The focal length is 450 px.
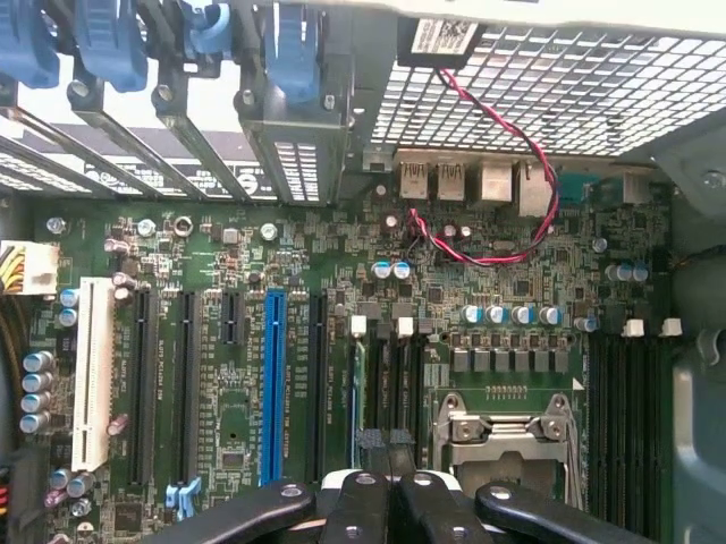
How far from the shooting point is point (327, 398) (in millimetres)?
220

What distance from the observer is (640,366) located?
0.759 ft

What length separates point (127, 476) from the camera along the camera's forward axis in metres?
0.21

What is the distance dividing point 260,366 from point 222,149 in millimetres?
115

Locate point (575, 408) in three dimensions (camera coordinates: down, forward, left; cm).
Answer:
(6.9, 23.1, -11.1)

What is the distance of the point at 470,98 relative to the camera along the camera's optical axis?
0.12 m

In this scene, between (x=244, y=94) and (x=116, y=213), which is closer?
(x=244, y=94)

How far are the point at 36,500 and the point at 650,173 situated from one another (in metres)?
0.33

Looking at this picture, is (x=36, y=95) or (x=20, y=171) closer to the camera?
(x=36, y=95)

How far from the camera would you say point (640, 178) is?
21.5 centimetres

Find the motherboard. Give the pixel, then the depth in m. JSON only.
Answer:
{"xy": [342, 283], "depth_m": 0.224}

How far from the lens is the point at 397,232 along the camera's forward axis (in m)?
0.23

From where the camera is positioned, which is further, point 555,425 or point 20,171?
point 555,425

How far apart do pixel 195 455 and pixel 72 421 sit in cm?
6.1

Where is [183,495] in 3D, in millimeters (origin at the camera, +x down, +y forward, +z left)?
(99, 200, 81)

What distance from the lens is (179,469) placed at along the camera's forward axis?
0.21 m

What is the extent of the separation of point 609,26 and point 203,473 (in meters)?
0.23

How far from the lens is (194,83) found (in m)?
0.11
